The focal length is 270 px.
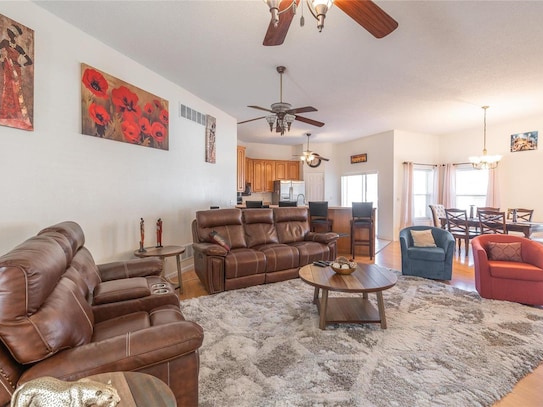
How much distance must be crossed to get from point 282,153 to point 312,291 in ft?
20.0

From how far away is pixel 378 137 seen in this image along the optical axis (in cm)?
715

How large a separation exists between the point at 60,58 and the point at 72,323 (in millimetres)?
2602

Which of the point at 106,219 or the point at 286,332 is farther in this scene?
the point at 106,219

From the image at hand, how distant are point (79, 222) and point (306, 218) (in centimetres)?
315

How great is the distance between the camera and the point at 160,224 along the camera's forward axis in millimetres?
3547

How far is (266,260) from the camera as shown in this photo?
12.0 feet

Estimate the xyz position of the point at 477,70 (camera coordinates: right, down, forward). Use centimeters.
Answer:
(267, -172, 336)

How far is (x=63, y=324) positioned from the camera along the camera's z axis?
123cm

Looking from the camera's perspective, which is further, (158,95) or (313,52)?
(158,95)

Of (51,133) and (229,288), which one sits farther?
(229,288)

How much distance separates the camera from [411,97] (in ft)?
14.4

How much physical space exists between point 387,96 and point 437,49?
57.8 inches

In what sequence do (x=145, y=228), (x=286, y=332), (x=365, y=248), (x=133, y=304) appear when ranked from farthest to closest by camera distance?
(x=365, y=248) > (x=145, y=228) > (x=286, y=332) > (x=133, y=304)

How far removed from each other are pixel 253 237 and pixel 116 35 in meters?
2.91

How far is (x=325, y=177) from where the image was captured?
852 centimetres

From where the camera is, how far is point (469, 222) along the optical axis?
5.05m

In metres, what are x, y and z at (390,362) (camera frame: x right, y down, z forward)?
(0.89, 1.18, 1.97)

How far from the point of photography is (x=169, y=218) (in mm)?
4134

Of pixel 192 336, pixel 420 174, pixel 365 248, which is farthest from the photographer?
pixel 420 174

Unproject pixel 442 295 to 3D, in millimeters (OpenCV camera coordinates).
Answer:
(2071, 1112, 3158)

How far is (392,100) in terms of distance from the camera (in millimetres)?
4541

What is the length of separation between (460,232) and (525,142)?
8.14 feet
